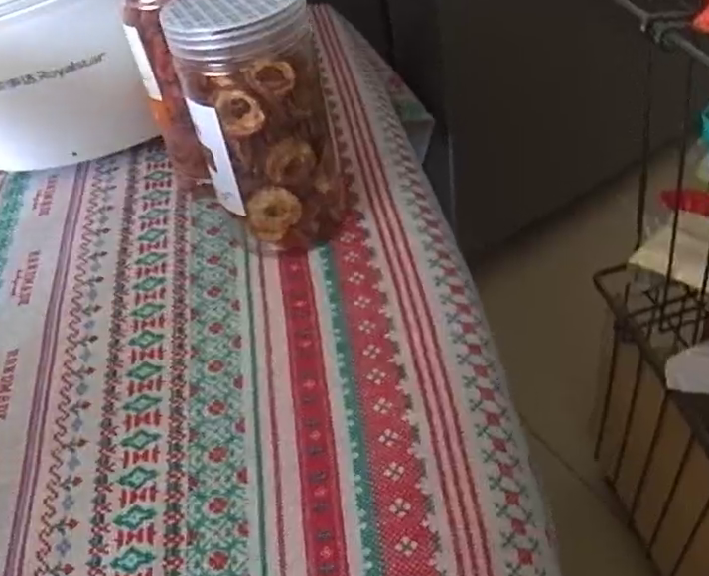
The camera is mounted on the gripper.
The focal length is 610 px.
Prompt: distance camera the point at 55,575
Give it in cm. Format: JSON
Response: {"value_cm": 23.3}

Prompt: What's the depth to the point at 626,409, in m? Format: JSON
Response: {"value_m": 0.467}

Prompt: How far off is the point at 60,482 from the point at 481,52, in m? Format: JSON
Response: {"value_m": 0.478}

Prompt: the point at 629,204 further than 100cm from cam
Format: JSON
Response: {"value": false}

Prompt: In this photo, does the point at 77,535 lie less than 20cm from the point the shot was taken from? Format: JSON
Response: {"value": false}

